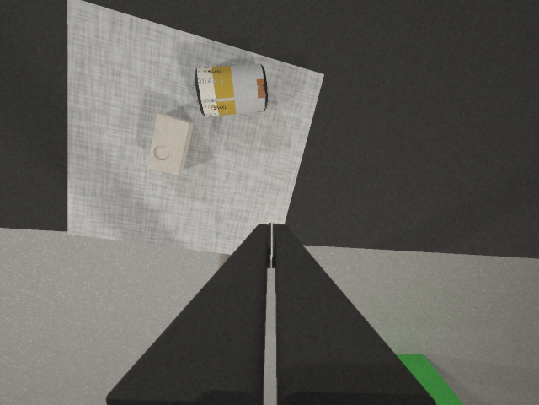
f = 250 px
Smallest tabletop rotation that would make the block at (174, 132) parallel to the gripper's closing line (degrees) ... 72 degrees
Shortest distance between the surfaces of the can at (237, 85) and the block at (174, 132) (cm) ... 2.4 centimetres
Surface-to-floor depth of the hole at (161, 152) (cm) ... 0.3 centimetres
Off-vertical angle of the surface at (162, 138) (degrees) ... 90 degrees
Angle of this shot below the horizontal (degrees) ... 70 degrees
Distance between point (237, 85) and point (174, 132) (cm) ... 12.9 centimetres
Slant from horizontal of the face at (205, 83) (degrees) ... 16 degrees
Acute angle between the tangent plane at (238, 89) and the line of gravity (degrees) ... 86 degrees
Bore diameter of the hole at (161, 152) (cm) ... 2.6 centimetres
